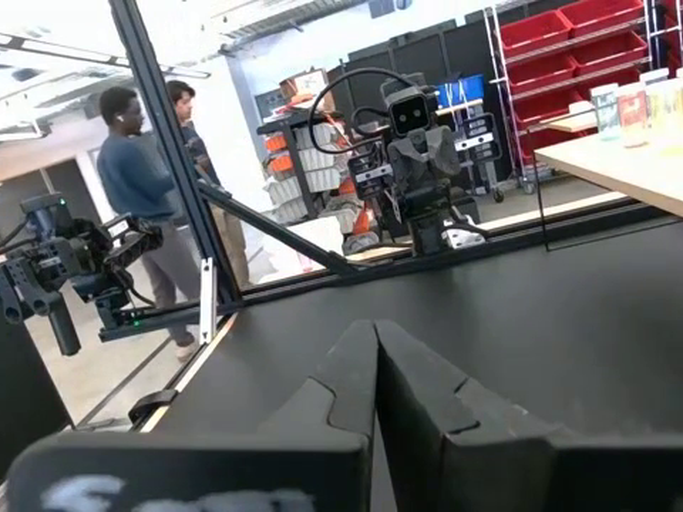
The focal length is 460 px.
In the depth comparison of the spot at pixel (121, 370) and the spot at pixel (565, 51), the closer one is the spot at pixel (121, 370).
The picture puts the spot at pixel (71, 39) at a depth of 3.9m.
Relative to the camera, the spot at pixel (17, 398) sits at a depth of 2.1m.
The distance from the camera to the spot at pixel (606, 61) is 3.8m.
